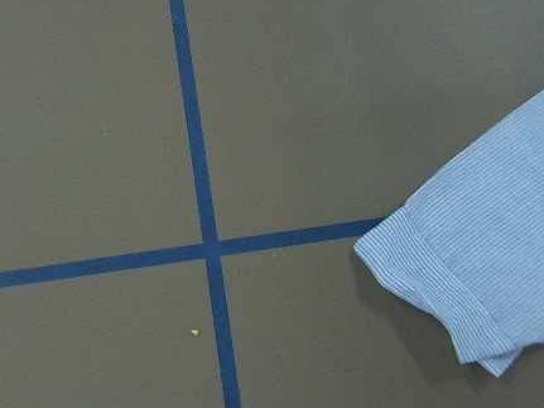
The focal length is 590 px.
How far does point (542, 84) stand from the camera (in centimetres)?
43.1

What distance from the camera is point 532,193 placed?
1.347 feet

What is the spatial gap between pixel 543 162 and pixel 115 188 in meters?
0.292

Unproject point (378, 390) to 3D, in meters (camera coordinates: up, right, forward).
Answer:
(-0.119, 0.067, 0.388)

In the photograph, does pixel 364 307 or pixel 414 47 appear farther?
pixel 414 47

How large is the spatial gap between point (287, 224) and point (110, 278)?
0.123 m

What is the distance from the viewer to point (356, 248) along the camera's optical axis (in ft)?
1.266

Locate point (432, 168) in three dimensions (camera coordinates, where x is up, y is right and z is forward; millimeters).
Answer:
(25, 110, 414)

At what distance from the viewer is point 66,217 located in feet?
1.268

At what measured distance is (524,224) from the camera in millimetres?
406

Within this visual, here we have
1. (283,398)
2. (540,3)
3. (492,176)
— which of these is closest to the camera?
(283,398)

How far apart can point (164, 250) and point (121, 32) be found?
0.160 meters

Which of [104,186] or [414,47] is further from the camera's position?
[414,47]

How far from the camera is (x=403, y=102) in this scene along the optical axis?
420mm

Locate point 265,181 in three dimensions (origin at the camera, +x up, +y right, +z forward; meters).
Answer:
(0.016, -0.004, 0.402)

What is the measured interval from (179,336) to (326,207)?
5.10 inches

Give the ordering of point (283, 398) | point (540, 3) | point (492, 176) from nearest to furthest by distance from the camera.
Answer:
point (283, 398)
point (492, 176)
point (540, 3)

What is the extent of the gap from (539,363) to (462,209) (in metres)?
0.110

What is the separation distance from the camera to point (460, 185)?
407mm

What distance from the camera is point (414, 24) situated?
16.93 inches

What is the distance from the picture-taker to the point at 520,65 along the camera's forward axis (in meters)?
0.432

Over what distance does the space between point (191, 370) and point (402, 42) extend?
271mm
